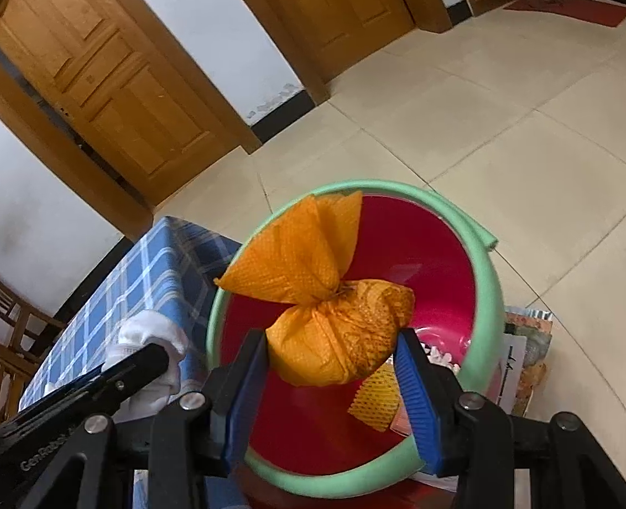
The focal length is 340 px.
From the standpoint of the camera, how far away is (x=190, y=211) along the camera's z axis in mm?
1777

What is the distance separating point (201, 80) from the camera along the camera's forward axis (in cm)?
144.6

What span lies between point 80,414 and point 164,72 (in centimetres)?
189.1

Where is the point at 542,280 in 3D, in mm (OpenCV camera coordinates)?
(506, 60, 628)

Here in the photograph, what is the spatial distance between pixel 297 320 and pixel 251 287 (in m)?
0.02

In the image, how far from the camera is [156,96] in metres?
1.62

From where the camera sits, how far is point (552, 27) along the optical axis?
1.10 metres

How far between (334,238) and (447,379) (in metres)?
0.06

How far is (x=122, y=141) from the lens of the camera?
176.8 centimetres

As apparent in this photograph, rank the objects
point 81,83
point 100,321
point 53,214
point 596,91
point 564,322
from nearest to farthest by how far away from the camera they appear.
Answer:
point 100,321 < point 564,322 < point 596,91 < point 81,83 < point 53,214

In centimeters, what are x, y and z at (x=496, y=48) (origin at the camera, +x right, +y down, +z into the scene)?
(85.3, -97.3, 121.6)

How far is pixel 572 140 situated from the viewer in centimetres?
75.8

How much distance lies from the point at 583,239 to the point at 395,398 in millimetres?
620

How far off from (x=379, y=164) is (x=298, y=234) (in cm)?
112.6

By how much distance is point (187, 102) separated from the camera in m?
1.68

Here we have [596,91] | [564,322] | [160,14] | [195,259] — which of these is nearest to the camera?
[195,259]

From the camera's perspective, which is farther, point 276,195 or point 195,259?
point 276,195

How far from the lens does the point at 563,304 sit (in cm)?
57.0

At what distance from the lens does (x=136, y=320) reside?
7.13 inches

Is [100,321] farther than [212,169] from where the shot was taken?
No

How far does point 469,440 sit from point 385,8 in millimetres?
2233

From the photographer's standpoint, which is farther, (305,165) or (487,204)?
(305,165)

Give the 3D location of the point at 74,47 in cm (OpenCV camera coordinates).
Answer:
(-135.0, -114.0, 127.5)
